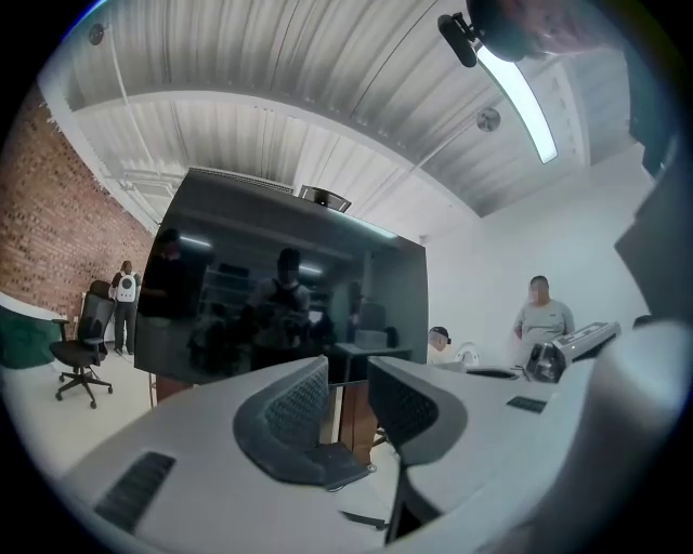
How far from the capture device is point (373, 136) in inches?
56.43

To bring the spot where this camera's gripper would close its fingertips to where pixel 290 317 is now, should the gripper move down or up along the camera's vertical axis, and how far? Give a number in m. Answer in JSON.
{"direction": "down", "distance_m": 0.118}

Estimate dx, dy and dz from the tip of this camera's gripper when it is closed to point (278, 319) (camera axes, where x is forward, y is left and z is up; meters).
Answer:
(0.477, 0.267, -0.123)

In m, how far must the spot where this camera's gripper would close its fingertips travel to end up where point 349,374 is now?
0.685

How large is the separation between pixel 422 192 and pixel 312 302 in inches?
99.96

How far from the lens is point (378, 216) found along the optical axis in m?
3.094

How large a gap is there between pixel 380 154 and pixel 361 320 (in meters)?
1.813

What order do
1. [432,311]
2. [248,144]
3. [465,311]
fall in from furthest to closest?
[432,311] → [465,311] → [248,144]

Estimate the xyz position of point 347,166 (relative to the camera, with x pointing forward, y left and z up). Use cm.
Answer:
(202.1, -0.7, 149.9)

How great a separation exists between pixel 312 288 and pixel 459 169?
245.1 cm

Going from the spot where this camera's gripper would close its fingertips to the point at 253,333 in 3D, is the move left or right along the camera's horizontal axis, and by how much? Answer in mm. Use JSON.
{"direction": "left", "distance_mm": 347}

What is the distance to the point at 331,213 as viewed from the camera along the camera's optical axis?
31.30 inches

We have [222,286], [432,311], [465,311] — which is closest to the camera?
[222,286]

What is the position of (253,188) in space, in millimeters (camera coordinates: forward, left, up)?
(630, 418, 386)

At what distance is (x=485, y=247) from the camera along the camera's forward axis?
2.188 metres

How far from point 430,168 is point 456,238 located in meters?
1.580

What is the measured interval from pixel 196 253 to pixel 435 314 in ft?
10.821

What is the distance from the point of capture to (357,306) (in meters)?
0.756

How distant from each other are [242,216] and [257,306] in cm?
37.7

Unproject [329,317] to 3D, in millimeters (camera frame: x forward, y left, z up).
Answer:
(682, 72, -188)

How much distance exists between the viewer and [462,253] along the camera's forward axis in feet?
8.471

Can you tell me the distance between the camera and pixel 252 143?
1.656 m

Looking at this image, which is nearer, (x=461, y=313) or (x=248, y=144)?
(x=248, y=144)

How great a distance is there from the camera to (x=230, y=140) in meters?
1.544

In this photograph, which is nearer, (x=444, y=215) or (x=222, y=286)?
(x=222, y=286)

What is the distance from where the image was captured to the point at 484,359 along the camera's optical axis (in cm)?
173.2

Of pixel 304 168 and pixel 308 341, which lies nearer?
pixel 308 341
